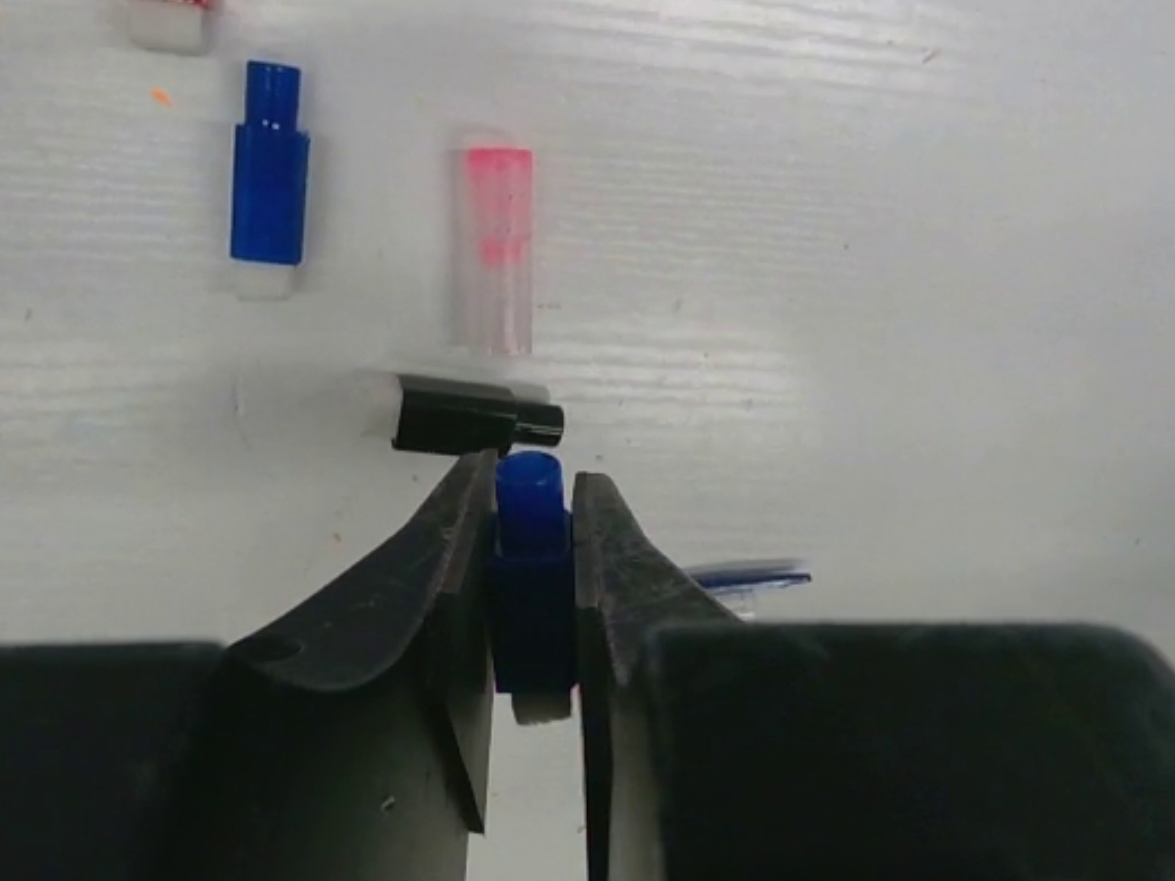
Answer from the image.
Query: How long does the blue cap located at (268, 180) measure from end to end (centimetres)? Return JSON.
Result: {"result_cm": 3.2}
Query: I'd like to know the width of the blue cap located at (268, 180). Answer in centimetres. Return JSON.
Result: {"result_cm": 1.1}
Query: Looking at this photo, what's the depth of the blue cap located at (268, 180) (centimetres)? Return JSON.
Result: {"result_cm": 14.7}
